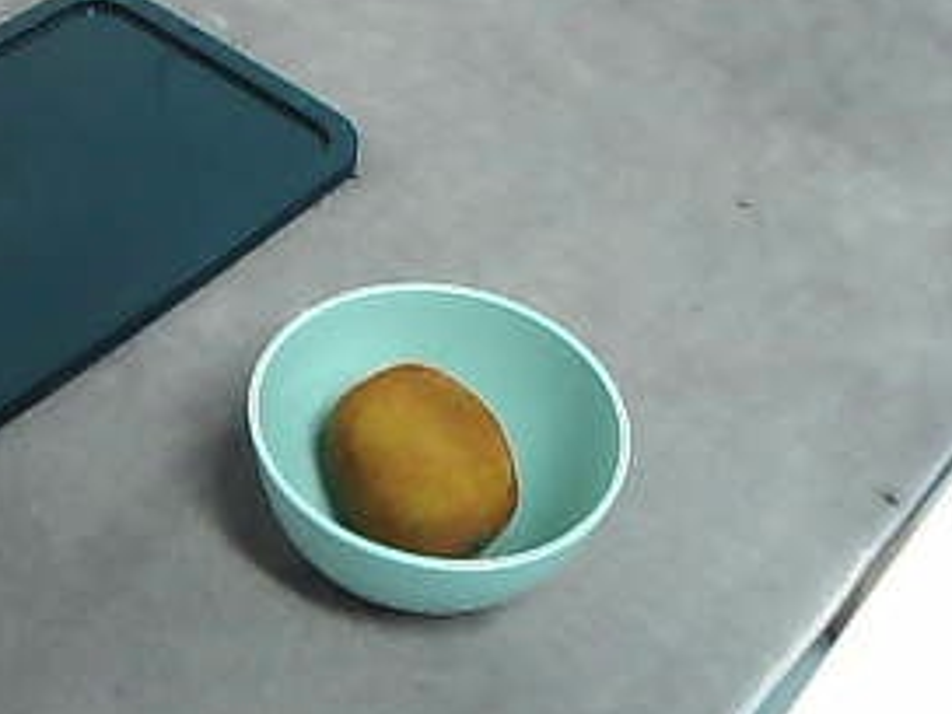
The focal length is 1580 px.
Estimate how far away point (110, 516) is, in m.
0.520
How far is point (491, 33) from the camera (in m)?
0.731
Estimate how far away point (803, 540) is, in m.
0.549
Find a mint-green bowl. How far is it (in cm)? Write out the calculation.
Position in the image: (558, 407)
Edges: (257, 449), (628, 449)
Size in the image = 628 - 257 = 371 px
True size ≈ 11.8 cm
Distance = focal length × true size / size in the image = 1580 × 11.8 / 371 = 50.3 cm
